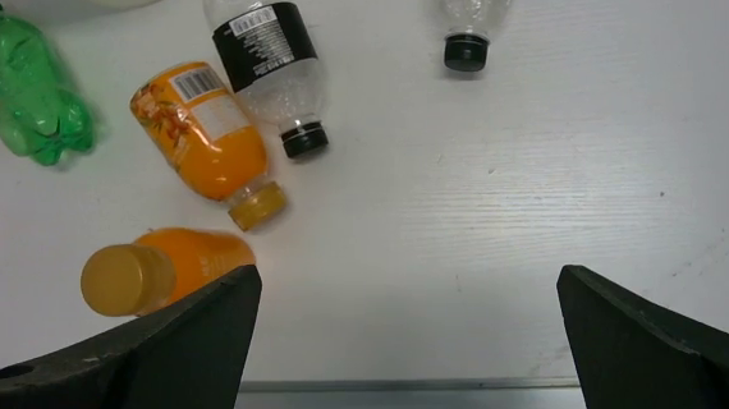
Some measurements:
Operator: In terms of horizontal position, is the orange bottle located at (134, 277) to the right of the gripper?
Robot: No
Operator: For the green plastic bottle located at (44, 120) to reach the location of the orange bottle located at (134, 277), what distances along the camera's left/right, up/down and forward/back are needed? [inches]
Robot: 4.7 in right / 3.9 in down / 3.7 in back
